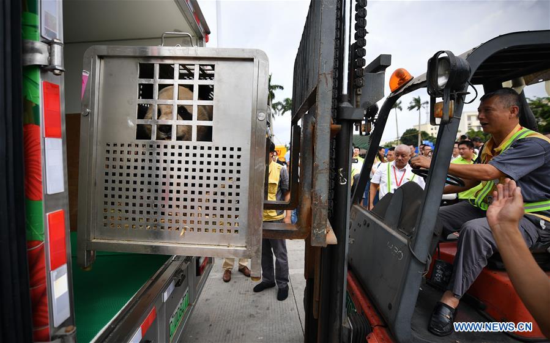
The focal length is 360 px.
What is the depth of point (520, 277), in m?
1.400
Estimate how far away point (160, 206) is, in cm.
153.6
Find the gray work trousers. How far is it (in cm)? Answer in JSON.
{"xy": [475, 241], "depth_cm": 181.8}
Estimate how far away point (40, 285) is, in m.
1.121
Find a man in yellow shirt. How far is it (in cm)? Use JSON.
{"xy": [270, 243], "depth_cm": 363.0}
